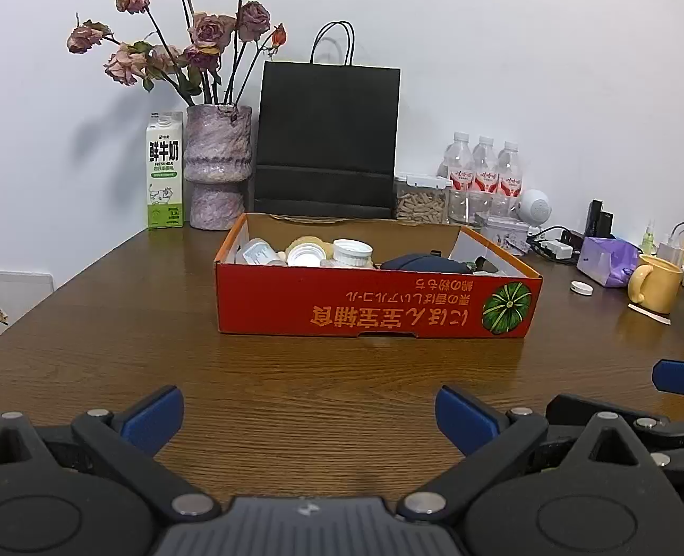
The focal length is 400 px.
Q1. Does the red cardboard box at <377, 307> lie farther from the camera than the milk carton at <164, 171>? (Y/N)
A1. N

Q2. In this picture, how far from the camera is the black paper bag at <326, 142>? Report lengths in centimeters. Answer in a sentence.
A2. Relative to the camera, the black paper bag at <326, 142> sits at a depth of 69.7 centimeters.

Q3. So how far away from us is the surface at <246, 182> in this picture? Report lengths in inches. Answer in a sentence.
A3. The surface at <246, 182> lies at roughly 29.2 inches from the camera.

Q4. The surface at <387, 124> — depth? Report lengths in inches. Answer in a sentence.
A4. The camera is separated from the surface at <387, 124> by 27.0 inches.

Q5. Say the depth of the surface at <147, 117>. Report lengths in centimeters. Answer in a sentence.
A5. The surface at <147, 117> is at a depth of 75.1 centimeters.

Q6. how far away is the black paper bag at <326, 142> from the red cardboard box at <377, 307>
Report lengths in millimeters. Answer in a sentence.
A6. Measured point to point, the red cardboard box at <377, 307> and the black paper bag at <326, 142> are 433 millimeters apart.

